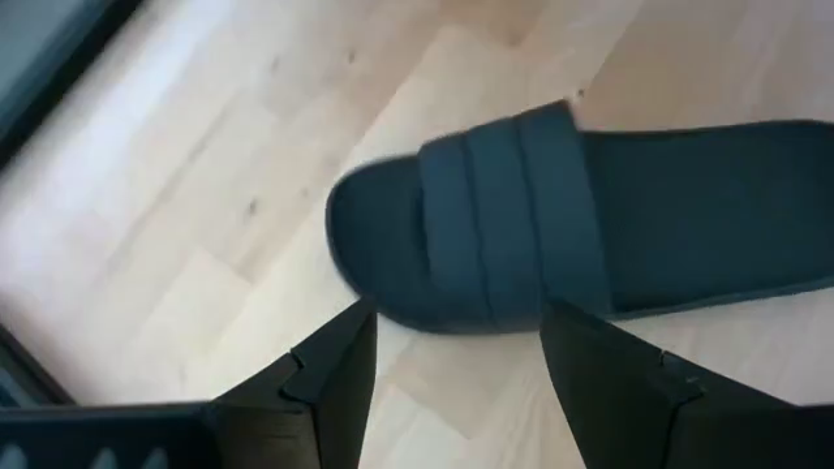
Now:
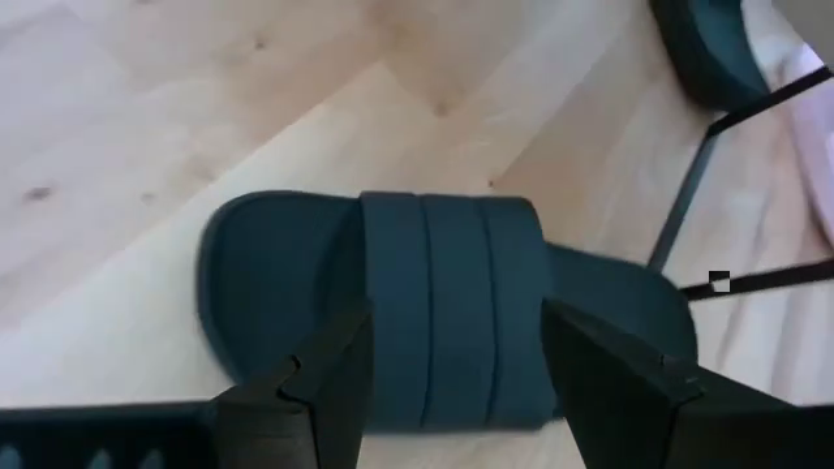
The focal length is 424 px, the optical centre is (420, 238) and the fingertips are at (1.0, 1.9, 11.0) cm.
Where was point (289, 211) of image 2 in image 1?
[378, 177]
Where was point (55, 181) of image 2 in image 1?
[255, 196]
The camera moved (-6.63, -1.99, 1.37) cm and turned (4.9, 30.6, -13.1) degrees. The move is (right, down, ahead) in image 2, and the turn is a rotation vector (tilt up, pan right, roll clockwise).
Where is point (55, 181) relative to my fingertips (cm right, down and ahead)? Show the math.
Match in image 1: (255, 196)
Lens distortion: small
Corrected for the turn = (255, 196) rotated by (-4.9, -30.6, 13.1) degrees = (-92, 134)
Disparity in x = -92 - 55 = -147 px
Pixels from centre = -92 - 420 = -512 px
Depth = (focal length · move right - pixels from centre · move ahead) / disparity = (424 · (-6.63) - (-512) · 1.37) / (-147) = (-2811.12 - (-701.44)) / (-147) = -2109.68 / (-147) = 14.4 cm
Right of the camera ≈ -12.6 cm
Down from the camera ≈ -2.0 cm
Offset = (right, down, depth) - fingertips = (-12.6, -2.0, 14.4) - (1.0, 1.9, 11.0) = (-13.6, -3.9, 3.4) cm
Would the fingertips close on that exact spot? no
